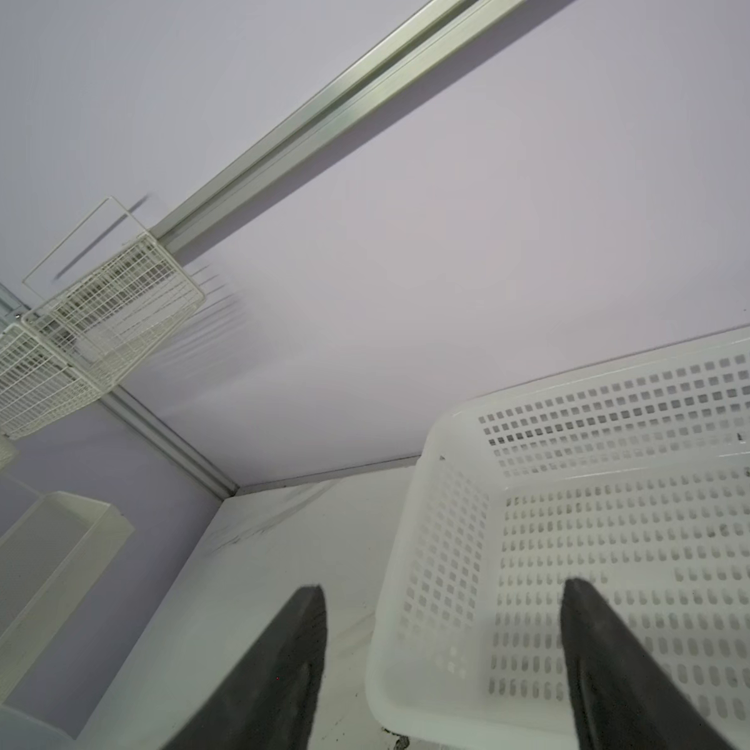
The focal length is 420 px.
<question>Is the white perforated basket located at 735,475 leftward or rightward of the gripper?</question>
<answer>To grasp the white perforated basket located at 735,475, the jaws have to slide right.</answer>
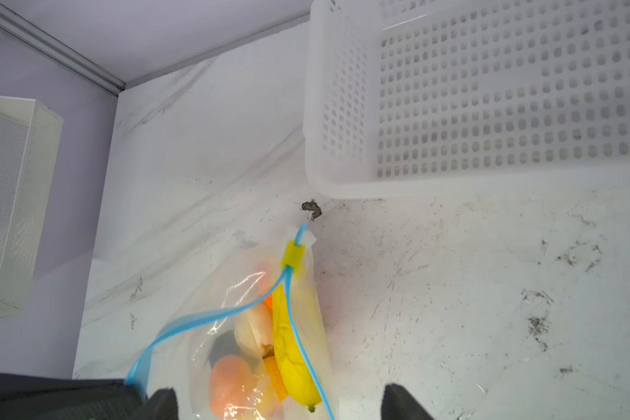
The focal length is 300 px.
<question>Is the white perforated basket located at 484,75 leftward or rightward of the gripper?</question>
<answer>To grasp the white perforated basket located at 484,75, the jaws have to slide right.</answer>
